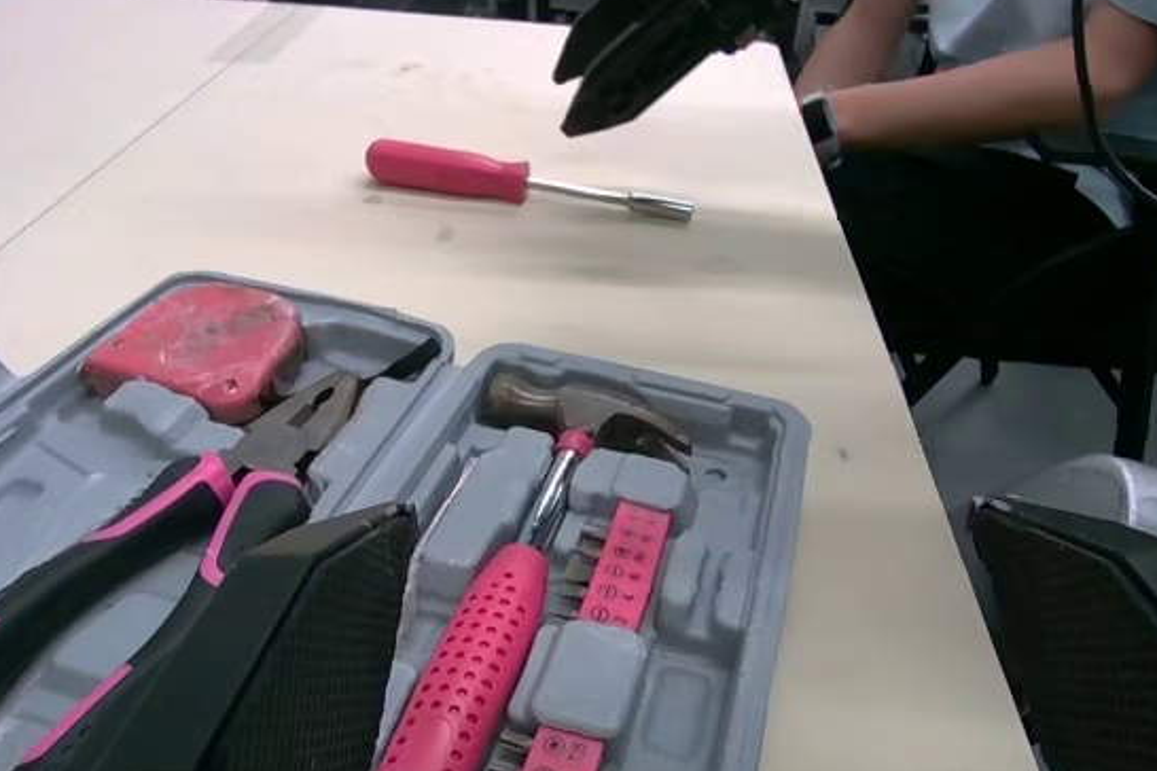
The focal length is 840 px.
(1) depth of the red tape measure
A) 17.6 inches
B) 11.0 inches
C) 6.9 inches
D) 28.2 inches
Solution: B)
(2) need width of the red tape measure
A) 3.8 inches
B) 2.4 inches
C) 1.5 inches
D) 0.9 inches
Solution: B)
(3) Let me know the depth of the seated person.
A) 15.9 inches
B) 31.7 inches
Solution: B)
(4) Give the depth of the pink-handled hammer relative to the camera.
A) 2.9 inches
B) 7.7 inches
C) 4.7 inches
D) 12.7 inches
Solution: B)
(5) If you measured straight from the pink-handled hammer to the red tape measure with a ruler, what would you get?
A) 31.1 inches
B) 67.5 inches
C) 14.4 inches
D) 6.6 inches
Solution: D)
